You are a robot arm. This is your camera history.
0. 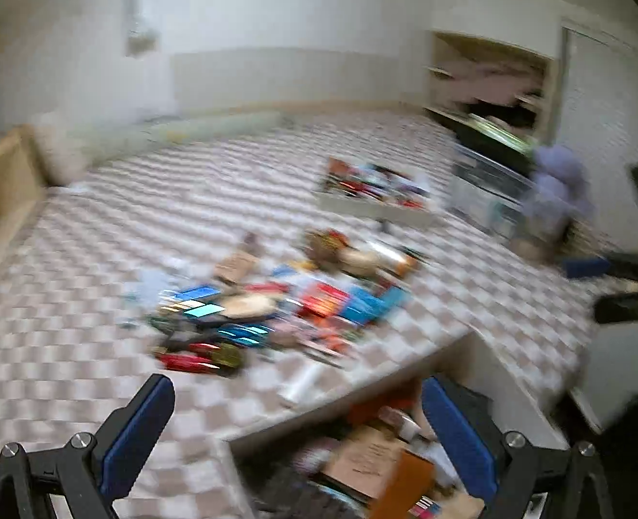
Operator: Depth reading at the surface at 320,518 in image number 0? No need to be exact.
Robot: 19 cm
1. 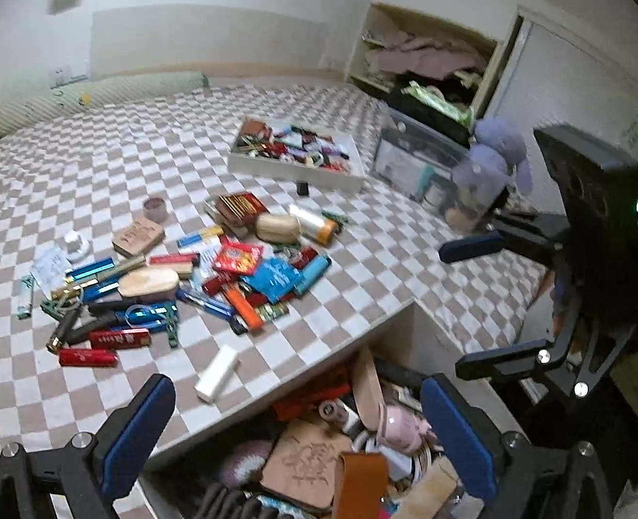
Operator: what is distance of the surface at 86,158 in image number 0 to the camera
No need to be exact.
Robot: 87 cm
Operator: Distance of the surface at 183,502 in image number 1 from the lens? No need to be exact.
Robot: 16 cm
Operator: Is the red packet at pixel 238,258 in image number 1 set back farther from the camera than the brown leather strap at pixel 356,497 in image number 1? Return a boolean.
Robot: true
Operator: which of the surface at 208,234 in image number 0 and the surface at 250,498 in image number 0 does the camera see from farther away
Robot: the surface at 208,234 in image number 0
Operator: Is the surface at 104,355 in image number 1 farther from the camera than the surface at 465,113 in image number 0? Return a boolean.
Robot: false
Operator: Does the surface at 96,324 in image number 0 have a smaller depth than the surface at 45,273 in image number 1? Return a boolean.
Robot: false
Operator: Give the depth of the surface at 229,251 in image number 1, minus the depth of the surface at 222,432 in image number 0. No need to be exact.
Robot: 13 cm
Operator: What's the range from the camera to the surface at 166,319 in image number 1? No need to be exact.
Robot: 32 cm
